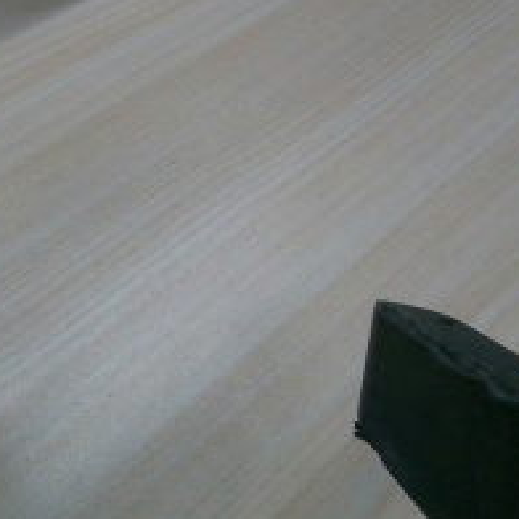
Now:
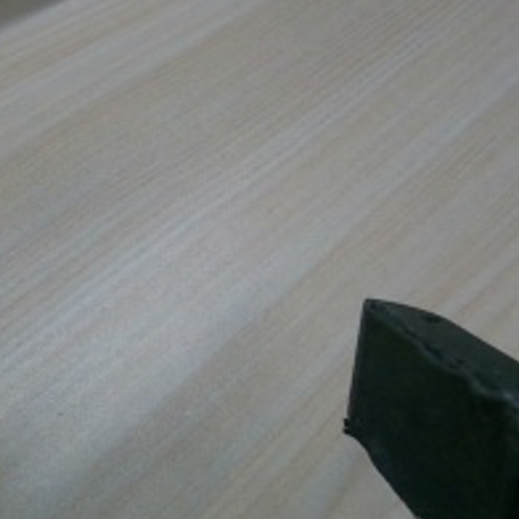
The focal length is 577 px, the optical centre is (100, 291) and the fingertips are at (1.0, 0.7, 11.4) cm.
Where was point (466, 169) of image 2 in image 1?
out of view
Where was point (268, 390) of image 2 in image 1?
[301, 393]
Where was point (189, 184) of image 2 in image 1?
[239, 168]
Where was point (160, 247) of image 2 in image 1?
[209, 231]
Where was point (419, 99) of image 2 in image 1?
[479, 82]
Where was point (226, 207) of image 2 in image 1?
[276, 192]
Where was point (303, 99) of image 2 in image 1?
[356, 83]
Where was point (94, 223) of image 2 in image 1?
[142, 207]
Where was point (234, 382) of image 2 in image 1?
[264, 385]
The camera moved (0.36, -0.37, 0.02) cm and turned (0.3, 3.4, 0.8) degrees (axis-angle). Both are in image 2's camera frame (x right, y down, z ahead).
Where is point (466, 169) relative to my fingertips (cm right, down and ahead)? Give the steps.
Match in image 1: out of view, so can't triangulate
Depth by eye: about 17.3 cm
Right of the camera = (x - centre x) * depth / focal length = (466 - 100) * 17.3 / 577 = 11.0 cm
Down from the camera = (y - centre y) * depth / focal length = (169 - 291) * 17.3 / 577 = -3.7 cm
From the fingertips = (right, down, depth) - fingertips = (11.0, -3.7, 17.3) - (1.0, 0.7, 11.4) = (10.0, -4.4, 5.9) cm
Between the fingers? no
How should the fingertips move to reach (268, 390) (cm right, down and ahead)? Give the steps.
Match in image 1: (301, 393)
Lens distortion: small
Without the rotation = (301, 393) rotated by (-0.3, -3.4, -0.8) degrees = (265, 392)
Shift in x = 265 - 268 = -3 px, too small to triangulate
Depth by eye: about 13.4 cm
Right of the camera = (x - centre x) * depth / focal length = (268 - 100) * 13.4 / 577 = 3.9 cm
Down from the camera = (y - centre y) * depth / focal length = (390 - 291) * 13.4 / 577 = 2.3 cm
From the fingertips = (right, down, depth) - fingertips = (3.9, 2.3, 13.4) - (1.0, 0.7, 11.4) = (2.9, 1.6, 2.0) cm
Between the fingers? no
